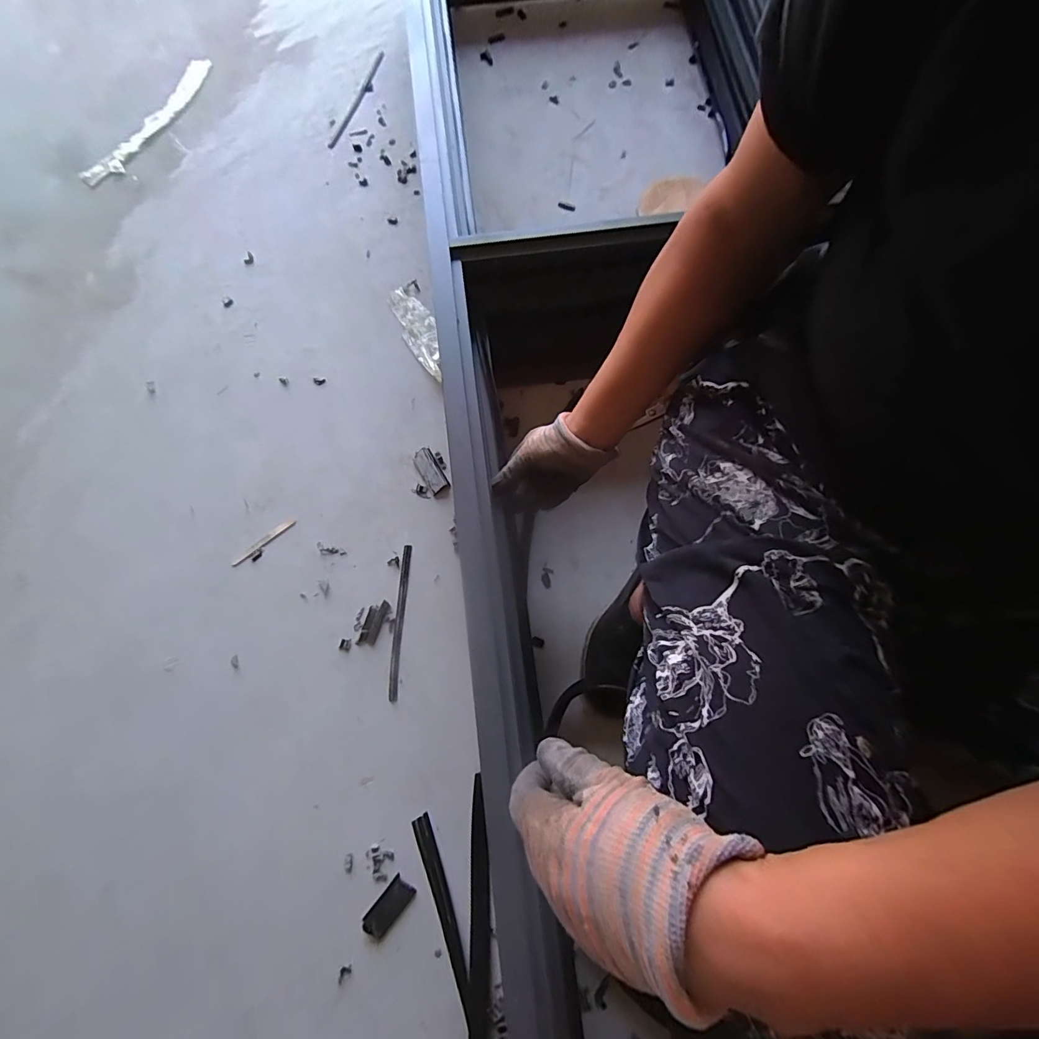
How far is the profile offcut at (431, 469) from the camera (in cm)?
71.2
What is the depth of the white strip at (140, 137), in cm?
92.2
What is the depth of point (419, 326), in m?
0.775
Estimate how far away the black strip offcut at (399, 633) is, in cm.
66.0
